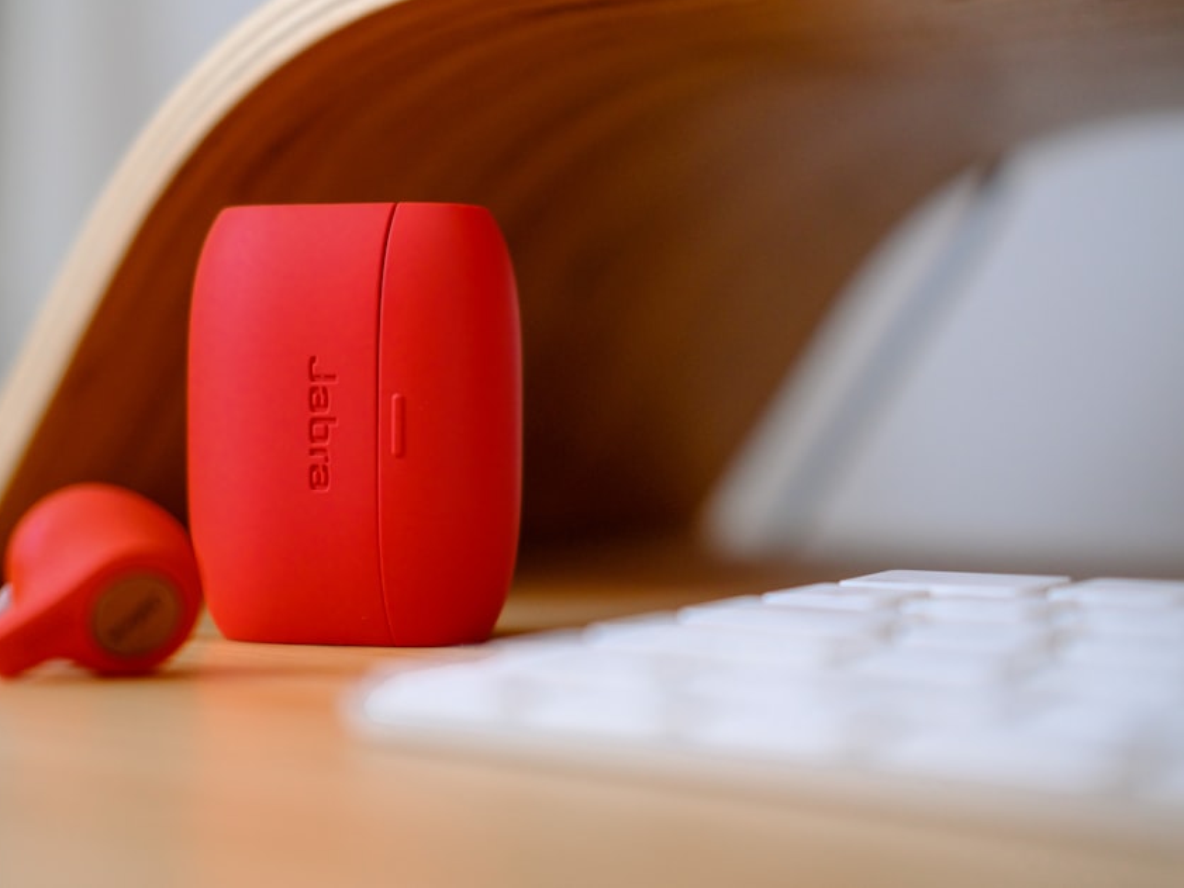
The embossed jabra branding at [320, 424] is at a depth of 35.2 cm.
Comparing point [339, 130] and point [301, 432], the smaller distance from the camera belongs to point [301, 432].
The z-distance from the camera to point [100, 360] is 43.1 cm.
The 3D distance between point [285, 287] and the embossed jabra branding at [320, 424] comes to 2.0 cm.
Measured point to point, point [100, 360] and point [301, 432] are 9.1 cm apart.
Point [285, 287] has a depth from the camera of 35.3 cm.
